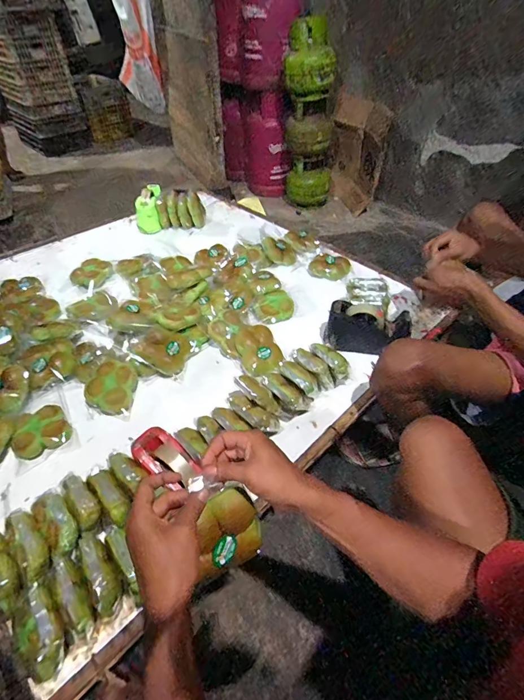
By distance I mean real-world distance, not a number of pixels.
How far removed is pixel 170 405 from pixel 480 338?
2.438ft

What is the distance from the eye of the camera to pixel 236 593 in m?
0.816

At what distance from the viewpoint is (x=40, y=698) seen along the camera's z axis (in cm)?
50.0

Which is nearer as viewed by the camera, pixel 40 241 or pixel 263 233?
pixel 263 233

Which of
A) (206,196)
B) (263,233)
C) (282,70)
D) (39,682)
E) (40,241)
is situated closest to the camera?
(39,682)

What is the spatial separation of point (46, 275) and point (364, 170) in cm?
164.6

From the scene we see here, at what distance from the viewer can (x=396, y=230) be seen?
1.973 m

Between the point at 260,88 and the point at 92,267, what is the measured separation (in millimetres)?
1464

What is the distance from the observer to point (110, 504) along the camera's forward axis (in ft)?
1.920

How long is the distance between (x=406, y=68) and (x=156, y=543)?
80.38 inches

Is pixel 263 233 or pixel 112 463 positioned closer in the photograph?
pixel 112 463

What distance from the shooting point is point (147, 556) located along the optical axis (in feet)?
1.147

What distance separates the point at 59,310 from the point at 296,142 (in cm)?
162.6

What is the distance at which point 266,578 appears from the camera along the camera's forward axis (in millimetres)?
825

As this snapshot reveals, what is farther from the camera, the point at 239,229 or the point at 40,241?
the point at 40,241

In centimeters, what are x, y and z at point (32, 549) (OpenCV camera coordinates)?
(-33.8, 29.4, 53.8)

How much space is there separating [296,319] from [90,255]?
0.754 metres

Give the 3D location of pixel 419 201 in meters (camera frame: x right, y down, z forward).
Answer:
(0.794, -0.749, 1.836)

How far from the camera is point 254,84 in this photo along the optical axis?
75.84 inches

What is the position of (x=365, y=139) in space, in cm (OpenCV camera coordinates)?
(54.5, -110.9, 192.8)

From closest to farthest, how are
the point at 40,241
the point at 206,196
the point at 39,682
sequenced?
the point at 39,682 < the point at 206,196 < the point at 40,241

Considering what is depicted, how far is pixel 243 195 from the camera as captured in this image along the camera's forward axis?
2320 mm

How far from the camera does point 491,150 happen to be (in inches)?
56.33
